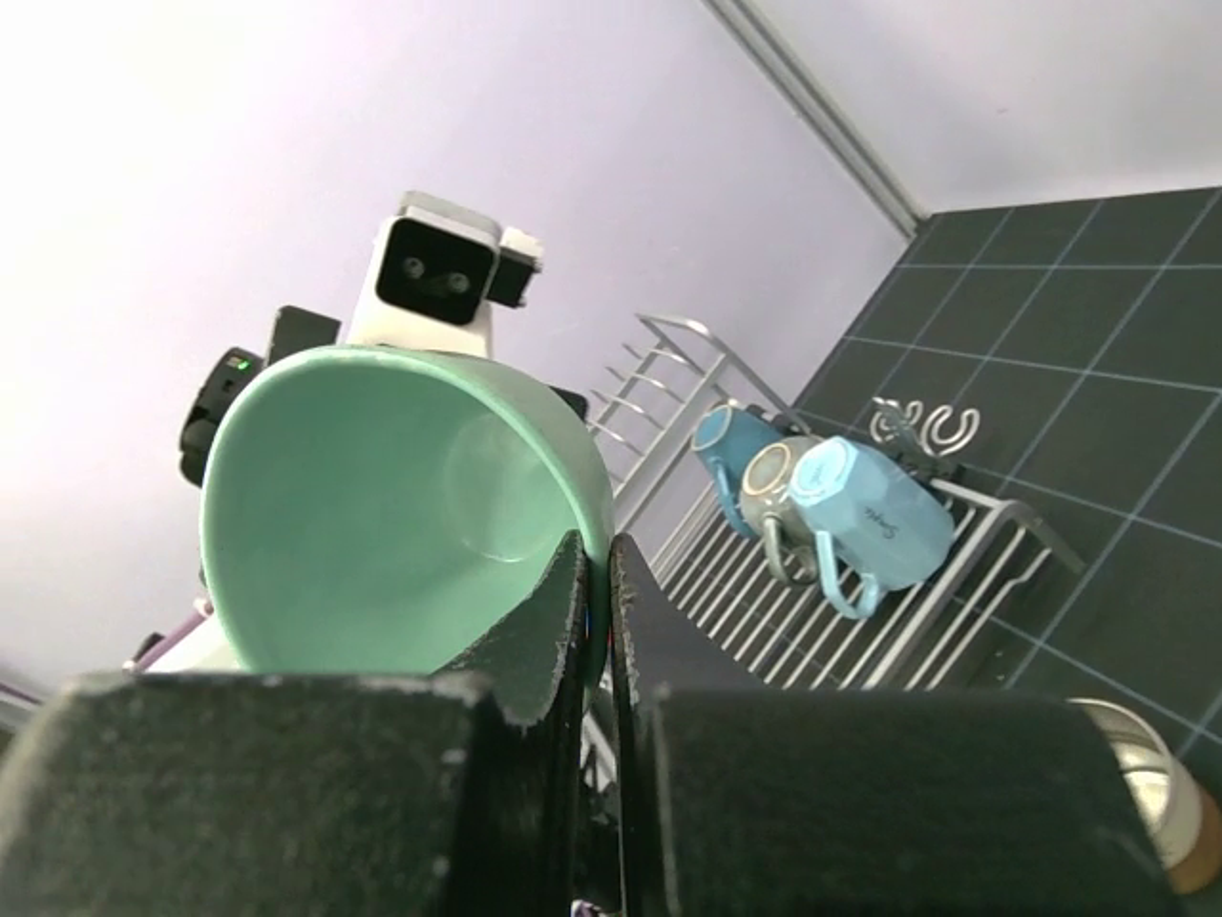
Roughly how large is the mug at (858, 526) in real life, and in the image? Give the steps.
True size ≈ 12.2 cm
Edge pixels: (796, 464), (913, 581)
Size in pixels = √((913 - 796)² + (581 - 464)²) = 165 px
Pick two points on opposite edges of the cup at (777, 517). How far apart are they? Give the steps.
True size ≈ 11.7 cm
Edge pixels: (777, 579), (779, 442)
Size in pixels = √((779 - 777)² + (579 - 442)²) = 137 px
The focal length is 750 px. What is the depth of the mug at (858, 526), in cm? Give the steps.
Depth = focal length × true size / size in pixels = 750 × 12.2 / 165 = 55.5 cm
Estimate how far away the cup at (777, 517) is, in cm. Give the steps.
Depth = focal length × true size / size in pixels = 750 × 11.7 / 137 = 64.1 cm
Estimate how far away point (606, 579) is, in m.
0.116
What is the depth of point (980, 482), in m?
0.625
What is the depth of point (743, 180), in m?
0.873
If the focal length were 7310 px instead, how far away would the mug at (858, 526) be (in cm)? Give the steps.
Depth = focal length × true size / size in pixels = 7310 × 12.2 / 165 = 540.5 cm
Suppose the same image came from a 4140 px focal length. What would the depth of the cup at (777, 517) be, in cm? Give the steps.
Depth = focal length × true size / size in pixels = 4140 × 11.7 / 137 = 353.6 cm
